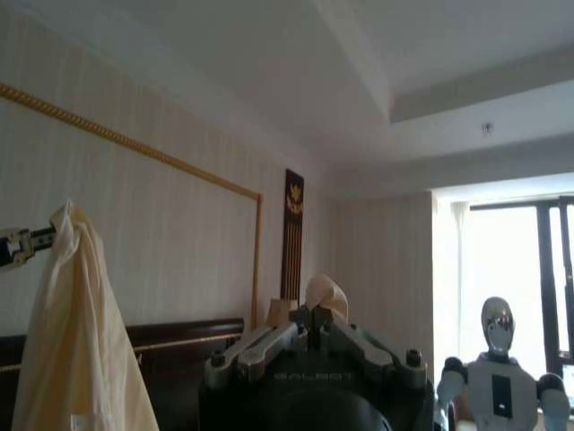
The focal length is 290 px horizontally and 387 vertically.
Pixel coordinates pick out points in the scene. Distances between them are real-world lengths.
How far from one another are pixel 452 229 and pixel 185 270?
11.755 ft

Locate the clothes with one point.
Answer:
(76, 341)

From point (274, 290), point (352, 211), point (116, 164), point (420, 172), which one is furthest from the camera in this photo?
point (352, 211)

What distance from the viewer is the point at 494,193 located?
10.637 ft

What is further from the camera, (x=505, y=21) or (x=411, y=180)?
(x=411, y=180)

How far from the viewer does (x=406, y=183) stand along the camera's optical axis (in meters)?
3.36

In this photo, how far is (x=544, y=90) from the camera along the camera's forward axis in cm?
199.6

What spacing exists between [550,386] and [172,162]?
2274 millimetres

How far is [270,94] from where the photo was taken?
7.491 feet

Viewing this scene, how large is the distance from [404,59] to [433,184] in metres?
1.49

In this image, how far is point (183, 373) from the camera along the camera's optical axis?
6.160ft

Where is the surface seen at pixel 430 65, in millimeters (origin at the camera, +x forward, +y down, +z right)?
(2088, -837, 1004)

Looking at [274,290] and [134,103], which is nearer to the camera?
[134,103]

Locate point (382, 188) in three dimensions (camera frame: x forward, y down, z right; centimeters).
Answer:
(351.2, -29.9, 110.9)

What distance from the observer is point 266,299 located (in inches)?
104.10

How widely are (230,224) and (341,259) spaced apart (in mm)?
1878

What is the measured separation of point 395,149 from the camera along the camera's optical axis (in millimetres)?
3050

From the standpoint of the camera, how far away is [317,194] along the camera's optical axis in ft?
11.37
